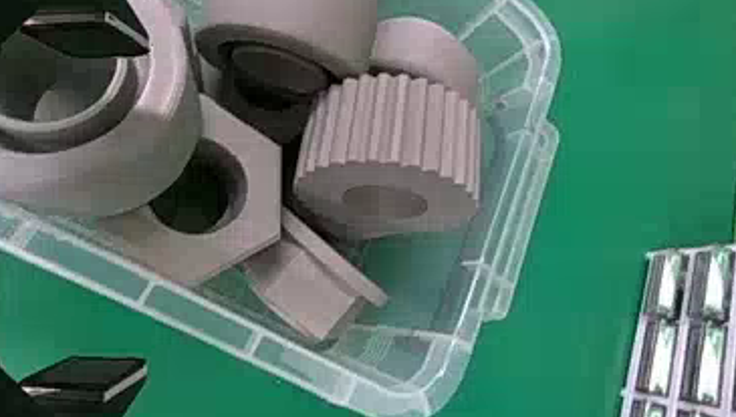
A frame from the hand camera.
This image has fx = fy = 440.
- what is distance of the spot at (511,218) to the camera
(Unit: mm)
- Its depth is about 258mm.
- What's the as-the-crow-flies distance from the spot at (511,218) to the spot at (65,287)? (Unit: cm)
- Roughly 28.1cm in a straight line.
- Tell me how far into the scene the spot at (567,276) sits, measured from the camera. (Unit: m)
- I'd say 0.456m.
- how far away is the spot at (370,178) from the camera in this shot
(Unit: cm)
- 22.8cm from the camera.
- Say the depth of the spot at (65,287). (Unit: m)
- The camera is 0.270m from the spot at (65,287).
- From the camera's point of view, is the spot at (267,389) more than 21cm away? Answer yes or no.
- Yes.
